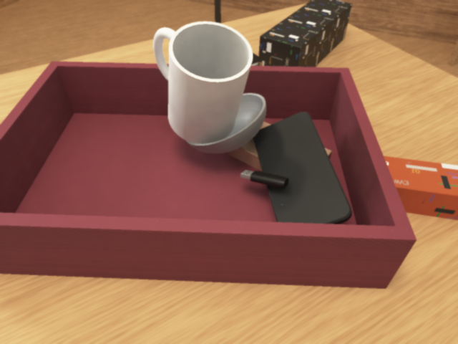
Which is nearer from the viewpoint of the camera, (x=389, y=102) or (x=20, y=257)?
(x=20, y=257)

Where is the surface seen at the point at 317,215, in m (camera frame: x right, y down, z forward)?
(0.084, 0.041, 0.342)

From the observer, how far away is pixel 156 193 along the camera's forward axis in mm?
399

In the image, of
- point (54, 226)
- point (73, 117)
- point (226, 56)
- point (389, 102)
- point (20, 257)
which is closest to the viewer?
point (54, 226)

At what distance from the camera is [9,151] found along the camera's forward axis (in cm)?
36.7

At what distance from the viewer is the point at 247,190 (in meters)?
0.40

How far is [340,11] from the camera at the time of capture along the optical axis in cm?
61.5

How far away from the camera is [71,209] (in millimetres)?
383

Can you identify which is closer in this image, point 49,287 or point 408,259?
point 49,287

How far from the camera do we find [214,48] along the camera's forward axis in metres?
0.37

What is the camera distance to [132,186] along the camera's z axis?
407 mm

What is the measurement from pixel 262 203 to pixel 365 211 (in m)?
0.10

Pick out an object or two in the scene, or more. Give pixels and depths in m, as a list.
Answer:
- phone [304, 172]: 0.373 m
- box [305, 35]: 0.546 m

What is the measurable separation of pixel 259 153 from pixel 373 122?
0.20 meters

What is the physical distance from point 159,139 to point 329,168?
0.722 feet

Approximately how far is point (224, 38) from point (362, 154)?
179mm

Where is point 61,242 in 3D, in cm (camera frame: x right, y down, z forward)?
(-13.6, 5.7, 29.2)

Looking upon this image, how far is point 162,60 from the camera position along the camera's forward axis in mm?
395
